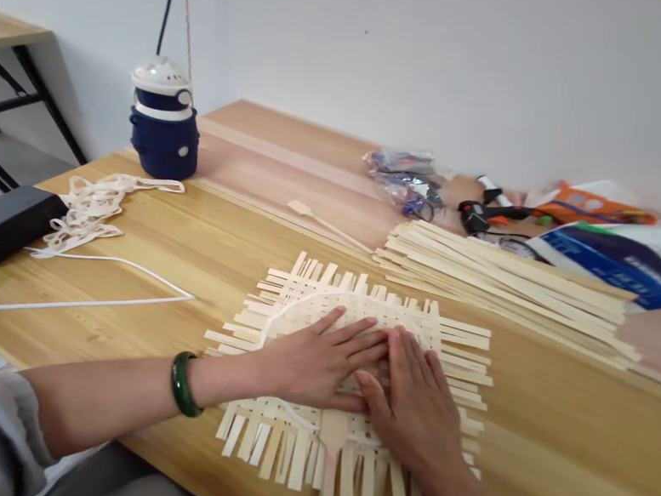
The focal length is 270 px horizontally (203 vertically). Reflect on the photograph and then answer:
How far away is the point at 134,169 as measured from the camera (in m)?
0.41

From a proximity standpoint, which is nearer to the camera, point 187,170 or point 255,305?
point 255,305

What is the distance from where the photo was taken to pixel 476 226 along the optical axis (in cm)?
56.0

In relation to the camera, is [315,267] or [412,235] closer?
[315,267]

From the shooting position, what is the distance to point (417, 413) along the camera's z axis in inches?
10.25

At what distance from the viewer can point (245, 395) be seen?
203 millimetres

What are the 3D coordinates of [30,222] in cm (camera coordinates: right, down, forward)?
(-37.3, -4.8, 25.1)

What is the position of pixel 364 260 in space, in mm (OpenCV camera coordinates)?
(45, 27, 438)

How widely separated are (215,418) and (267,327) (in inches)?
5.05

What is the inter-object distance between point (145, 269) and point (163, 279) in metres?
0.03

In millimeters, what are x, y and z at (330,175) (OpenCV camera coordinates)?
(-7, -190, 582)

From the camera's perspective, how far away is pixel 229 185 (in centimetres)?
45.8

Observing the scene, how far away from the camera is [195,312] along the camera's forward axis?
28.1 cm

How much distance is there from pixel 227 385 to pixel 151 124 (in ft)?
1.41

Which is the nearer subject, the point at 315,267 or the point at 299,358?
the point at 299,358

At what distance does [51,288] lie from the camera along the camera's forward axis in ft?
0.77

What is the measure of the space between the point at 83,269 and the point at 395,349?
39.3cm

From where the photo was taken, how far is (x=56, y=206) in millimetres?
278

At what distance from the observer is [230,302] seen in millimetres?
305

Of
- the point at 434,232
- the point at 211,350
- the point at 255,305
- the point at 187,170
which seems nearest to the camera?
the point at 211,350

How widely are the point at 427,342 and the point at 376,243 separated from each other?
201 mm

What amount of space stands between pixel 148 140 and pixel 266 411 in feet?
1.56

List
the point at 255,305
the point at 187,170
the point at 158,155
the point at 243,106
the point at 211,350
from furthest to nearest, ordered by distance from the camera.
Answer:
the point at 243,106 → the point at 187,170 → the point at 158,155 → the point at 255,305 → the point at 211,350
